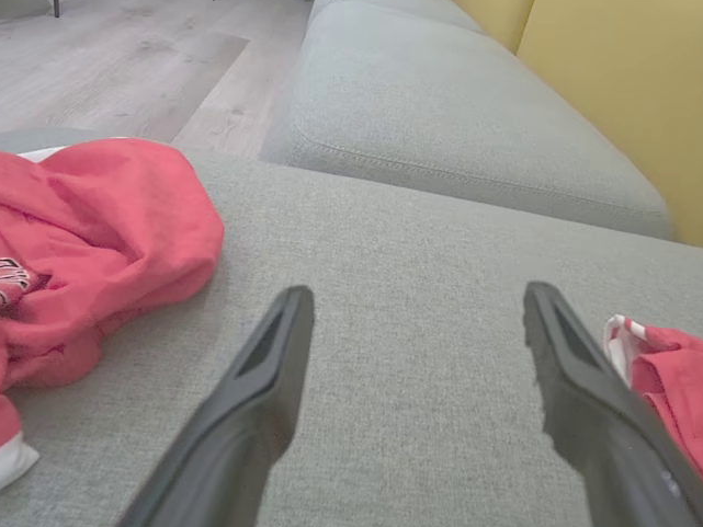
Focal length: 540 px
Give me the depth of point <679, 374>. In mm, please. I'd estimate 232 mm.
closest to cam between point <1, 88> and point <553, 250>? Point <553, 250>, it seems.
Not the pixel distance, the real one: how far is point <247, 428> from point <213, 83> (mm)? 1806 mm or so.
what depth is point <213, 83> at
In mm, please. About 1732 mm from the camera.
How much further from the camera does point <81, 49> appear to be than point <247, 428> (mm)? Close to 1668 mm.
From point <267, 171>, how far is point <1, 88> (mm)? It's about 1272 mm.
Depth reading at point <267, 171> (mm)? Maybe 462 mm.
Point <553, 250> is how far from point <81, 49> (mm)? Best guess: 1788 mm.
